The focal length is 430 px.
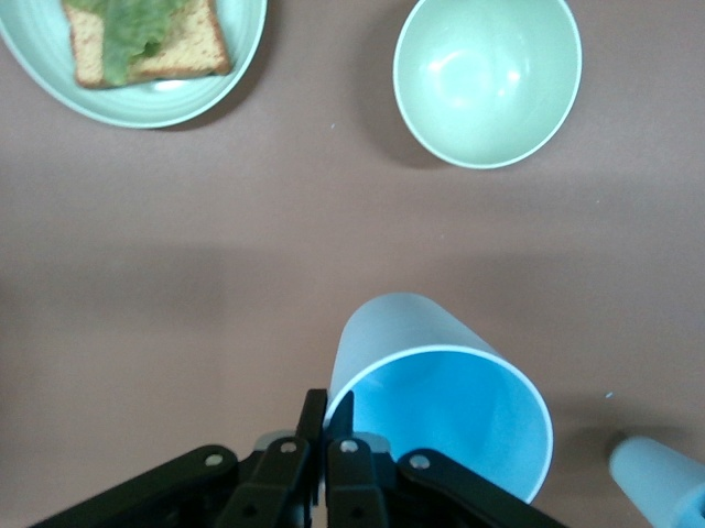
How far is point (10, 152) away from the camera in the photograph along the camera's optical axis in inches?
13.85

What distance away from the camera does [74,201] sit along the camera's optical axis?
1.193 ft

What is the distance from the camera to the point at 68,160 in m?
0.355

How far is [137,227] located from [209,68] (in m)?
0.149

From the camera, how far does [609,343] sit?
0.417m

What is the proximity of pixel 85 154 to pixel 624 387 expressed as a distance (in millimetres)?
549

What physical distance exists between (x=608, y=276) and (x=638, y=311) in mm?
50

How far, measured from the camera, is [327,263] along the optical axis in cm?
38.5

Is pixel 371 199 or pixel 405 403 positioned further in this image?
pixel 371 199

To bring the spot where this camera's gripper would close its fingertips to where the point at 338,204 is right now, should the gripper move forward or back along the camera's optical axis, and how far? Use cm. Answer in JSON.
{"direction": "forward", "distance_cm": 20.8}

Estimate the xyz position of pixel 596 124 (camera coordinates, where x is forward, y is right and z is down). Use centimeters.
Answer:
(36.4, 20.7, -12.4)

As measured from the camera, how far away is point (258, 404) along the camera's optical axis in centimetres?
41.8

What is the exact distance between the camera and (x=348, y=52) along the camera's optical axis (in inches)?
13.47

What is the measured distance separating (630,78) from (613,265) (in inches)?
6.40

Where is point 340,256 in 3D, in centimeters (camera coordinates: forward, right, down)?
(38.4, -1.4, -1.1)

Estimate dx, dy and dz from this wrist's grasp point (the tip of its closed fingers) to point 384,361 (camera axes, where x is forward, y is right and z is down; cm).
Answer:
(-4.4, 1.8, -3.6)

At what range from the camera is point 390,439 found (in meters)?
0.186

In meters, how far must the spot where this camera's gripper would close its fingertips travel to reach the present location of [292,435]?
0.039

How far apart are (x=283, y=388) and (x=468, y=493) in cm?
33.8

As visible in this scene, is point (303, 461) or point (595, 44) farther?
point (595, 44)

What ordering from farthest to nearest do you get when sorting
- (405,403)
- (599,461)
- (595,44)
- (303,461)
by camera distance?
1. (599,461)
2. (595,44)
3. (405,403)
4. (303,461)

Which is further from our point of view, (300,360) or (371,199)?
(300,360)

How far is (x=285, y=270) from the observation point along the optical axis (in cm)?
38.6

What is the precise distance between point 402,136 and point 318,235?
0.111m

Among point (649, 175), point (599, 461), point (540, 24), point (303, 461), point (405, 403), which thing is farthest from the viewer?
point (599, 461)

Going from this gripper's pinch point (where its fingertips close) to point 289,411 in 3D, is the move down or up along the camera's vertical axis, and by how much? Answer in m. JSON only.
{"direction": "down", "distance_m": 0.080}

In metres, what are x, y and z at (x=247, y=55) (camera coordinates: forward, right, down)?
(0.317, -0.081, -0.160)
